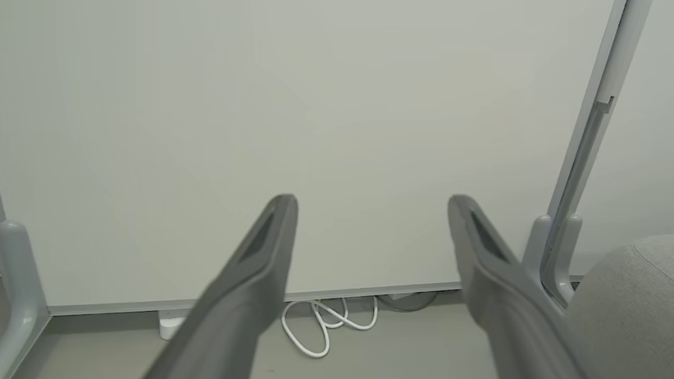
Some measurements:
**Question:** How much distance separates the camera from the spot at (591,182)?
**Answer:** around 0.789 metres

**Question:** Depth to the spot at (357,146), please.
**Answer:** around 0.683 metres

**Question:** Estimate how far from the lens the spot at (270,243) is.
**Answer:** around 0.091 metres

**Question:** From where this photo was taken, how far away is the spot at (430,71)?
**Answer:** around 0.642 metres

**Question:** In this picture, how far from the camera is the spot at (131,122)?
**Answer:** around 0.618 metres

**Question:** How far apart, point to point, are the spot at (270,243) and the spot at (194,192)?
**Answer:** around 0.626 metres

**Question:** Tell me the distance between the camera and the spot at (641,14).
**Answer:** around 0.640 metres

